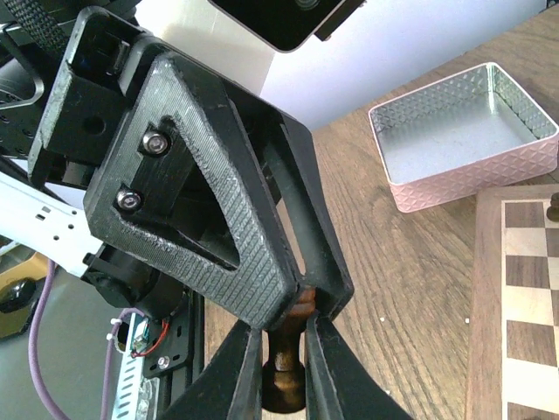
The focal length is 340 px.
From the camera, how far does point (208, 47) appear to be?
0.432 feet

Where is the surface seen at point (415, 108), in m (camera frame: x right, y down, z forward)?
(0.202, -0.148, 0.499)

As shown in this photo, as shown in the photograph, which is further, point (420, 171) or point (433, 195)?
point (420, 171)

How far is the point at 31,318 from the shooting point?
0.651 metres

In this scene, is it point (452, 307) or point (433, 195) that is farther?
point (433, 195)

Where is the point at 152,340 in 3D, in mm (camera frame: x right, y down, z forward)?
(-168, 175, 454)

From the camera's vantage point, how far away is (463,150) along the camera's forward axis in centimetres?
43.2

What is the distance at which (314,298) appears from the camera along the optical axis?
0.296 feet

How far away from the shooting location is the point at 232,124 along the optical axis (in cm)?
9.6

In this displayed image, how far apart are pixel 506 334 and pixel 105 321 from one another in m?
0.546

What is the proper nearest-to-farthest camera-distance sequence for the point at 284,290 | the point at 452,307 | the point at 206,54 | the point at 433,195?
1. the point at 284,290
2. the point at 206,54
3. the point at 452,307
4. the point at 433,195

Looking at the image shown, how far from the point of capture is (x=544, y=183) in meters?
0.357

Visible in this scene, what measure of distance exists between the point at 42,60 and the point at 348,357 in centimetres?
14.6

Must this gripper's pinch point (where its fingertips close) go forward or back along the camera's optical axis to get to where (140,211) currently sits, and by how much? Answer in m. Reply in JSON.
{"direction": "forward", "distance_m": 0.019}

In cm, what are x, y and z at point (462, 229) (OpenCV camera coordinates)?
(20.0, 2.1, 36.7)

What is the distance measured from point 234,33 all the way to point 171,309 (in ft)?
1.331

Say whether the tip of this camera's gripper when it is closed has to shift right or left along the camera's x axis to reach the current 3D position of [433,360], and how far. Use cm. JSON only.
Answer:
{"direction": "right", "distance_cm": 13.7}

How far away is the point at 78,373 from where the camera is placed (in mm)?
500

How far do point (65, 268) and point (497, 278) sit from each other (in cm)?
44.1

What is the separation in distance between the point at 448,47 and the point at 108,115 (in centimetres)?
69.4

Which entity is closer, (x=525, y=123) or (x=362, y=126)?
(x=525, y=123)

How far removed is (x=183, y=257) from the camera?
3.76 inches

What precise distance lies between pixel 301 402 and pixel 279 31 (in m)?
0.117

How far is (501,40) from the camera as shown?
545mm

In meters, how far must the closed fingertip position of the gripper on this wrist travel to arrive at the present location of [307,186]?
0.045

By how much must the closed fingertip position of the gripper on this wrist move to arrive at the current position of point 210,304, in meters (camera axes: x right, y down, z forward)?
(-0.093, 0.096, 0.371)

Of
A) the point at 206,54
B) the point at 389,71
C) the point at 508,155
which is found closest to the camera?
the point at 206,54
